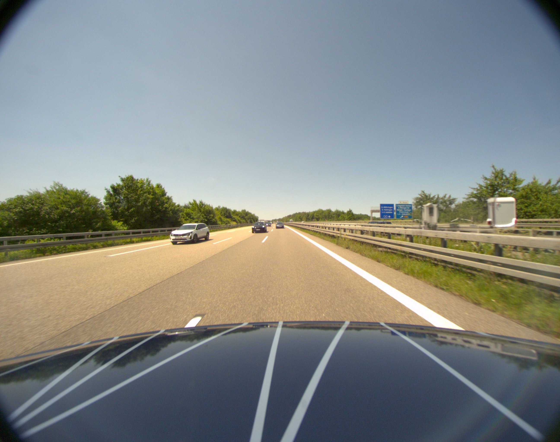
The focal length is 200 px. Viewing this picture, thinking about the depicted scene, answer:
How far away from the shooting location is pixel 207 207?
155 feet

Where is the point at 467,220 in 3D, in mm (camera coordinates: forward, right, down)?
(14003, 13278, -214)

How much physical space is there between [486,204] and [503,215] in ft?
3.89

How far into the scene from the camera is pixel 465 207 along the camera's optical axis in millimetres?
14140

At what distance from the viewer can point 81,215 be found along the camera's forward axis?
1561cm

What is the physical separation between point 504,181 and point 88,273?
38610mm

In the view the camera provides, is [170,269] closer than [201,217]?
Yes

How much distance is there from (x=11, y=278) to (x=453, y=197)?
45.0 meters

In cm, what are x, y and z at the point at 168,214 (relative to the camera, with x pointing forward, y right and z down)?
(2709, -1555, -114)

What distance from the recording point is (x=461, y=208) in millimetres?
14423

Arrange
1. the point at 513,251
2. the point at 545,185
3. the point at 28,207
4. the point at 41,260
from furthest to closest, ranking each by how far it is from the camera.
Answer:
the point at 545,185 → the point at 28,207 → the point at 41,260 → the point at 513,251

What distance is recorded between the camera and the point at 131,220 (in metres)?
22.4

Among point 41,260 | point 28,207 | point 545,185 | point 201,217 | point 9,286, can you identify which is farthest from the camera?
point 201,217

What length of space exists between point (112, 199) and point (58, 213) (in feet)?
24.5

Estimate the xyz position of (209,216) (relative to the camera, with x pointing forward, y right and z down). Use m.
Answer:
(46.05, -16.77, -1.63)

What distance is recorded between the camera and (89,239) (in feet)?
52.4

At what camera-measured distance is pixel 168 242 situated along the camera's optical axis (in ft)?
61.5

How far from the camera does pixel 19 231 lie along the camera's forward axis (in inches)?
495

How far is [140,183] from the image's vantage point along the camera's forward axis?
25418mm

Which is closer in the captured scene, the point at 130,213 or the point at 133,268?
the point at 133,268

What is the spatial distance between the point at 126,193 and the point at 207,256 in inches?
728

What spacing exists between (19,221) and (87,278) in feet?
41.1

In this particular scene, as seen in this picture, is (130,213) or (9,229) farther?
(130,213)
